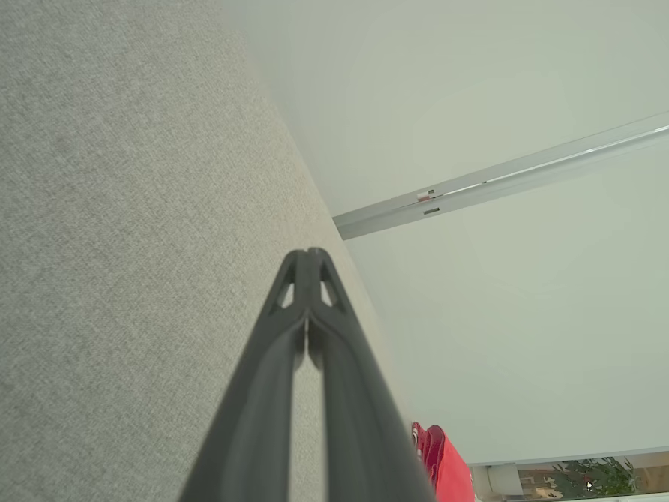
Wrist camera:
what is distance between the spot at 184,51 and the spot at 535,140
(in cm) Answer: About 66.0 cm.
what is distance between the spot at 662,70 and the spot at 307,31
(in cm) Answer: About 59.3 cm.
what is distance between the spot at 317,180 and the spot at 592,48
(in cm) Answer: About 52.8 cm.
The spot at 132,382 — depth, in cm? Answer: About 17.0 cm.
